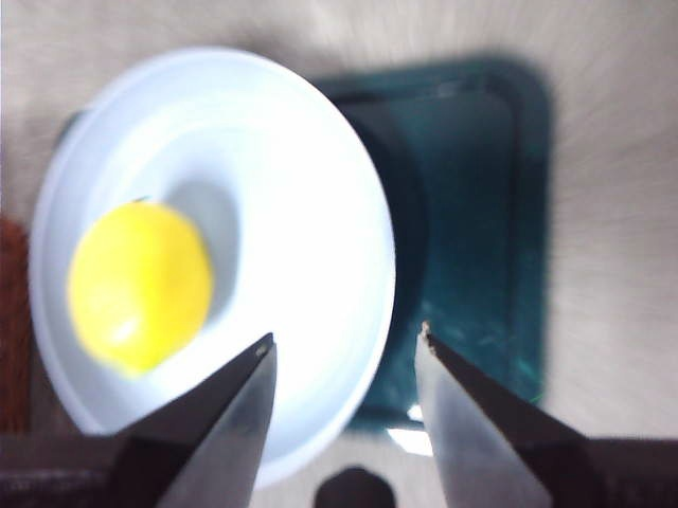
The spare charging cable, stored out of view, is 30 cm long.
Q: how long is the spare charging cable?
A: 30 cm
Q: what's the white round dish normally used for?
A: It's normally used for holding or serving food.
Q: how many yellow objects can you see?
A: There is one yellow object.
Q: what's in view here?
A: A round yellow object on a white plate, a dark tray partly under the plate, a brownish surface and the gripper's two fingers.
Q: Check which of point (653, 156) and the point at (308, 212) is farther from the camera.
A: the point at (308, 212)
